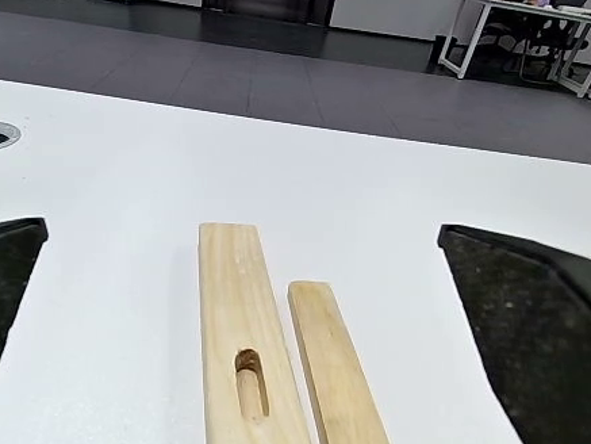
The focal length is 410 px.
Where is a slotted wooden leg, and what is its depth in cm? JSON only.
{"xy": [248, 394], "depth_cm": 16.1}
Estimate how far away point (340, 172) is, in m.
0.381
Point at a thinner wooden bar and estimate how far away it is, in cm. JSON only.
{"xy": [341, 394], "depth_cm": 17.0}
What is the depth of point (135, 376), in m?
0.176
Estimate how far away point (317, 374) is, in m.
0.176
